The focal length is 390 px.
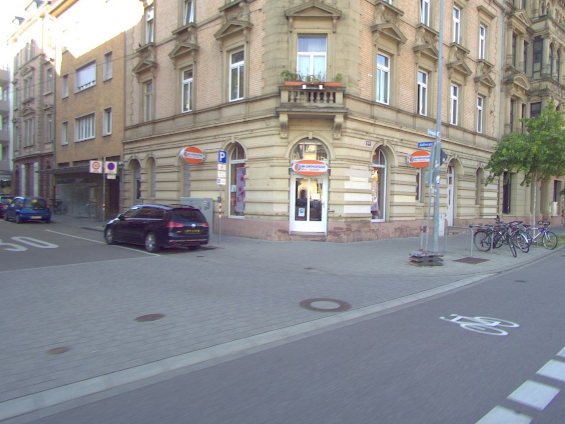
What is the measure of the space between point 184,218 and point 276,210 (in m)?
3.79

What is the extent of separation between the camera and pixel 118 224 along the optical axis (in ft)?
42.2

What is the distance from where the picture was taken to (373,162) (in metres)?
15.1

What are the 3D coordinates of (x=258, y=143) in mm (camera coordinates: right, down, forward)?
(-919, -2528, 14693)

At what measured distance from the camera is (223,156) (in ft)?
43.7

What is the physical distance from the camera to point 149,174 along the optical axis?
20.6m

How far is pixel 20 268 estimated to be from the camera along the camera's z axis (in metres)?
8.86

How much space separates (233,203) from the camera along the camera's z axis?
1666 centimetres

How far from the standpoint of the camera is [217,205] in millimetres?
16480

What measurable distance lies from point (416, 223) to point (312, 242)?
20.0 feet

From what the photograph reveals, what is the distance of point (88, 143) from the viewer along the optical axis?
25110 millimetres

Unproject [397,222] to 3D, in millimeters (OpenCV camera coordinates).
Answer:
(4837, 416, 16110)

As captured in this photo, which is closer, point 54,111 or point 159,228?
point 159,228

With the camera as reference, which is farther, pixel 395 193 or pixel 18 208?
pixel 18 208

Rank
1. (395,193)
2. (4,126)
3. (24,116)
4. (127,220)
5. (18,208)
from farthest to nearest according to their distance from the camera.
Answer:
(4,126) → (24,116) → (18,208) → (395,193) → (127,220)

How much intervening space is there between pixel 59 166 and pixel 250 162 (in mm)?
20664

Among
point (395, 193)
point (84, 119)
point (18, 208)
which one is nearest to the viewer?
point (395, 193)

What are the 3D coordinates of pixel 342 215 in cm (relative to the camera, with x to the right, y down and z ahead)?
(221, 12, 1420)

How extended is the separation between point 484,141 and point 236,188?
14.3 meters

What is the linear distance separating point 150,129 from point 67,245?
8.95 m

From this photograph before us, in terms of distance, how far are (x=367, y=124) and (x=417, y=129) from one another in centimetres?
325

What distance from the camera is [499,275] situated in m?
8.64

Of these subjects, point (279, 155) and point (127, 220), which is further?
point (279, 155)
